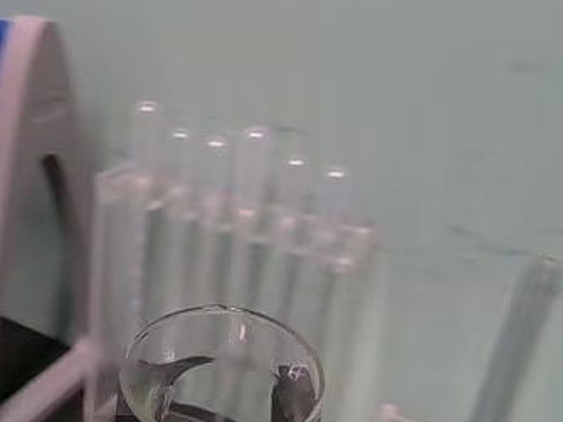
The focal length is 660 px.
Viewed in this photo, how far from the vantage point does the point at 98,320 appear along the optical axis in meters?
0.410

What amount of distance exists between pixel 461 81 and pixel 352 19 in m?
0.067

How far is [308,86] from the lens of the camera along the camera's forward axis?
1.278 ft

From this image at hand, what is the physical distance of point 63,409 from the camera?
1.488 feet

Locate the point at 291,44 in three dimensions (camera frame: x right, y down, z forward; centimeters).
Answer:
(0.5, -9.7, 38.5)

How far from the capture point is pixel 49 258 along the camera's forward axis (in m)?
0.512

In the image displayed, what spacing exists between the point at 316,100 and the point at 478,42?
0.299 ft

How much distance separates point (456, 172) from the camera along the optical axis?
373 mm

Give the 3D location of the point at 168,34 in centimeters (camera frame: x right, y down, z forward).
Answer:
(-7.2, -11.3, 41.3)

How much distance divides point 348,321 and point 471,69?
0.168 m

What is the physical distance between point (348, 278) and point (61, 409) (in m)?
0.221

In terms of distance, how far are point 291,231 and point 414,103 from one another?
96 mm

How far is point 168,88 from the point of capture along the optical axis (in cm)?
42.5

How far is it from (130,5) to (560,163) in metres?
0.268

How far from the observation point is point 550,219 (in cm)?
36.2

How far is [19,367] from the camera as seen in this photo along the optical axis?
1.618ft

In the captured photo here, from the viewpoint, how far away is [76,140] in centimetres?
39.7

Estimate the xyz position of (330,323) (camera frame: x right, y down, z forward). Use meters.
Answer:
(0.029, 0.071, 0.430)
